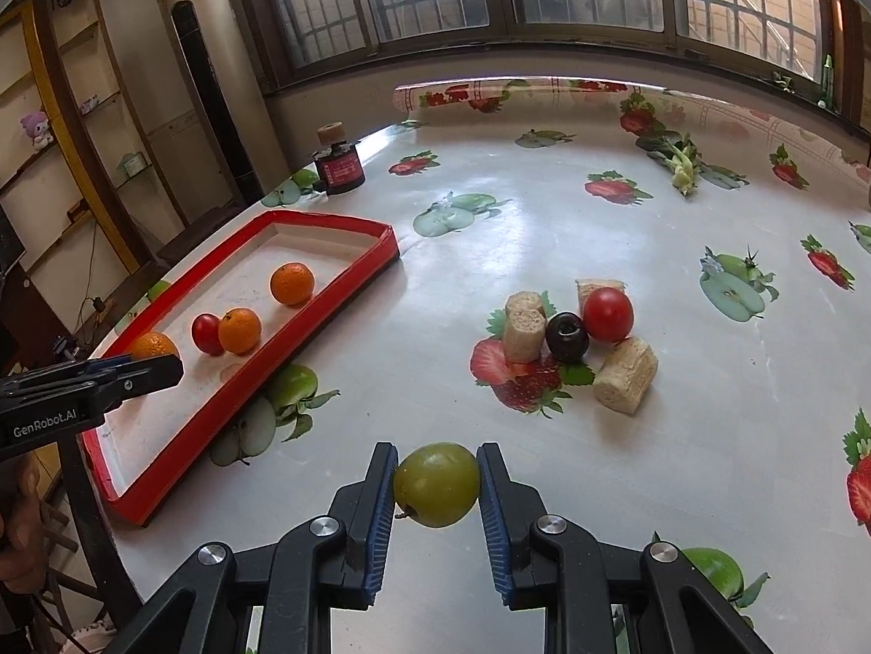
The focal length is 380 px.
In camera terms, the target is the red tomato @ [606, 314]: what left/right, up/down and forward/back move should the dark fruit @ [565, 331] make to get there? (in cm)
Answer: Right: 1.7 cm, up: 0.8 cm, back: 1.9 cm
Is the width of the green fruit @ [436, 484] small enough for fingers that open to 5.3 cm? Reply YES or NO.
Answer: YES
Someone wants to drag the green fruit @ [436, 484] to the red tomato @ [606, 314]. Do they drag it right or left in the picture?
Answer: Right
If someone slid the green fruit @ [436, 484] over to the dark fruit @ [565, 331], would it travel up or down in the frame?
Answer: Up
When the red tomato @ [606, 314] is moved over to the green fruit @ [436, 484], does it end up farther from the camera or closer to it?
Answer: Closer
